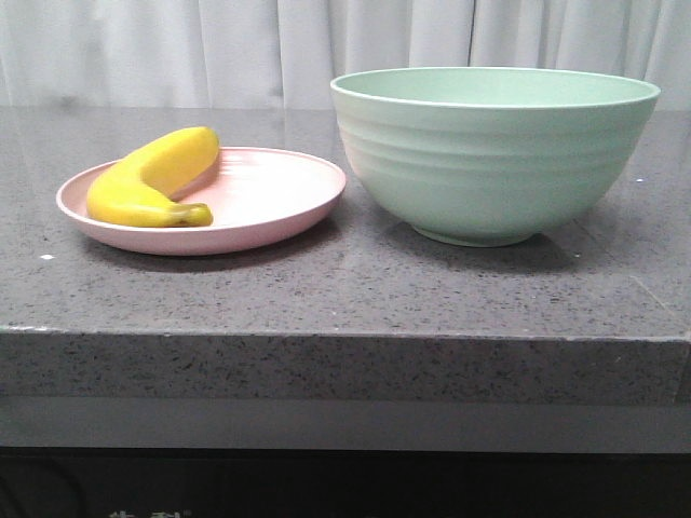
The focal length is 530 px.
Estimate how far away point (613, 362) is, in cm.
25.4
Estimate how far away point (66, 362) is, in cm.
26.1
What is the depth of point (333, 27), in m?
0.830
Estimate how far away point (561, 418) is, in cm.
29.3
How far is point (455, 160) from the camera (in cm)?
27.2
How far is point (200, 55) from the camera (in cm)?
81.5
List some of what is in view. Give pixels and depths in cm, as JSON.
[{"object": "pale grey-green curtain", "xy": [649, 40], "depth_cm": 81.4}]
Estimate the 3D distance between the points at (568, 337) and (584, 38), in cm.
68.8
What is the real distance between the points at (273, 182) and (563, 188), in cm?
25.2
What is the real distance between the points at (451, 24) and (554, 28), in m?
0.173
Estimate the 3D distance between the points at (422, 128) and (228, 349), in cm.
14.6
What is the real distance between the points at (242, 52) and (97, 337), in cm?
65.3
